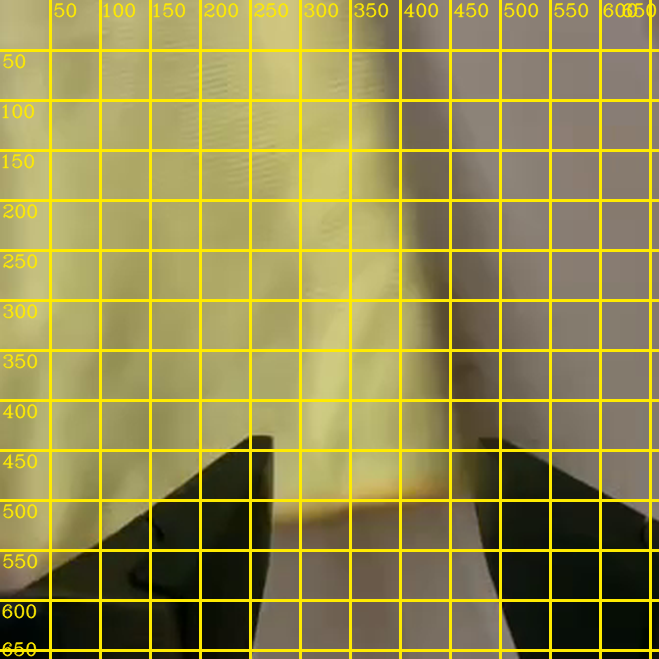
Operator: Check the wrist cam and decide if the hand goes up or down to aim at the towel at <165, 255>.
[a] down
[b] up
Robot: [b] up
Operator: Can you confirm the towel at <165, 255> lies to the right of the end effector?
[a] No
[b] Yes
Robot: [a] No
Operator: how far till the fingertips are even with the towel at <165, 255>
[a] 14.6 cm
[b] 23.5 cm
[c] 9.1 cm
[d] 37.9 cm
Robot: [c] 9.1 cm
